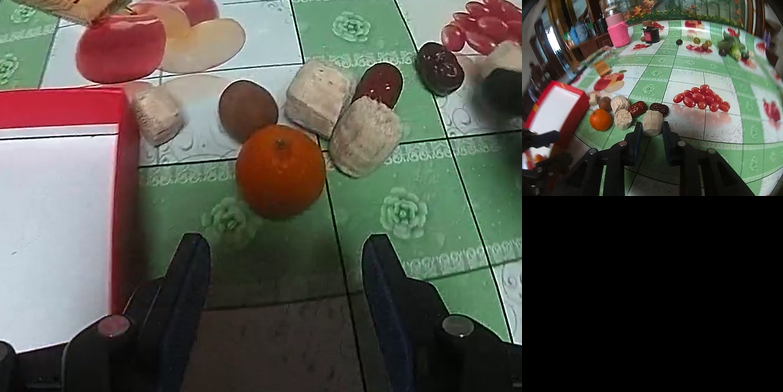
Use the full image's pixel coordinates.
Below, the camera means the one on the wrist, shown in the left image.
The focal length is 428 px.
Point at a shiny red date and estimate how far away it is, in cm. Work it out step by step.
Location: (379, 85)
Edges: (359, 79), (403, 88)
Size in the image = sqrt((403 - 359)**2 + (88 - 79)**2) = 45 px
Physical size ~ 1.9 cm
Depth = focal length * physical size / size in the image = 428 * 1.9 / 45 = 18.1 cm
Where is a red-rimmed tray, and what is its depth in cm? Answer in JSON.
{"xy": [123, 192], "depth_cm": 14.3}
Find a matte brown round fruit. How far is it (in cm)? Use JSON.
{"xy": [247, 110], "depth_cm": 16.3}
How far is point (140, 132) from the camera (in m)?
0.17
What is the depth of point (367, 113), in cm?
16.0
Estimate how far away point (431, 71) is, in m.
0.19
